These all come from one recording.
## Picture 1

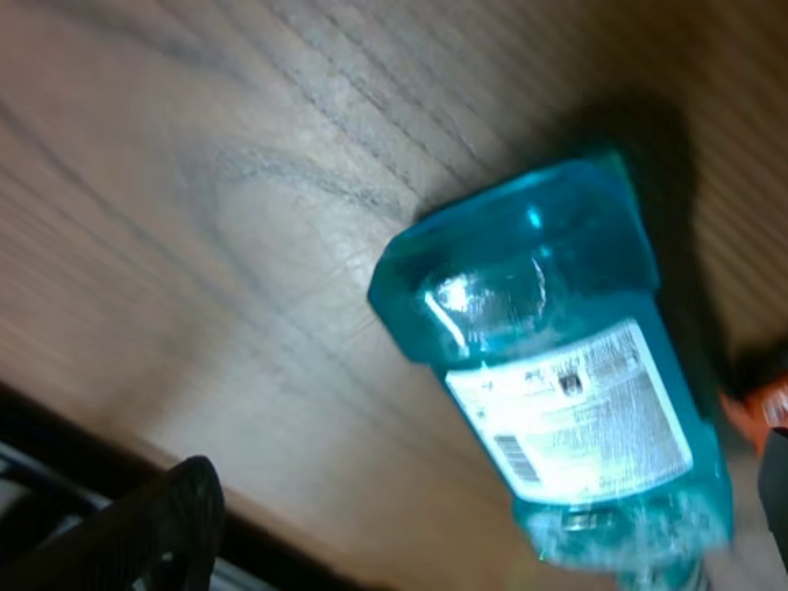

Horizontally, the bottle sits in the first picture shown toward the right.
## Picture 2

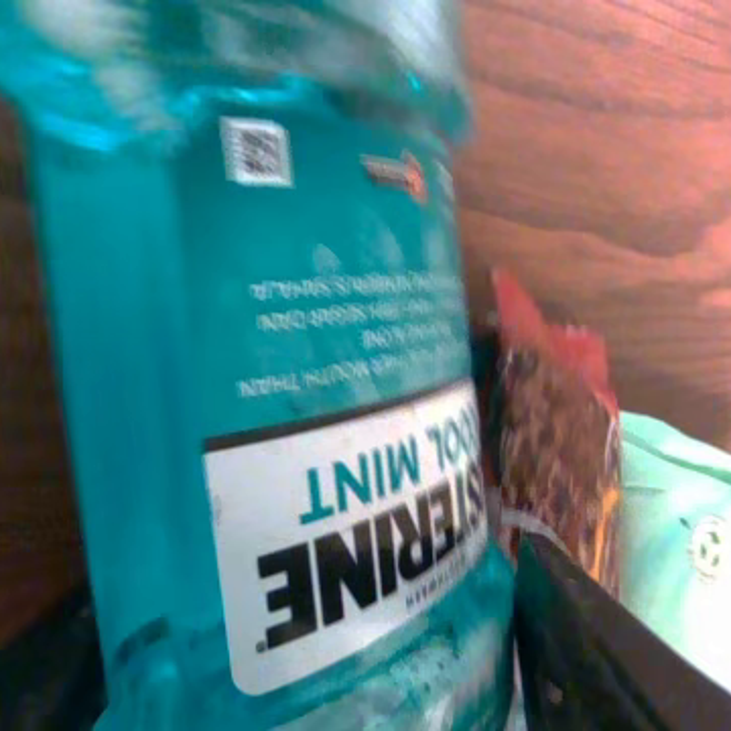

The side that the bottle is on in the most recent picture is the left.
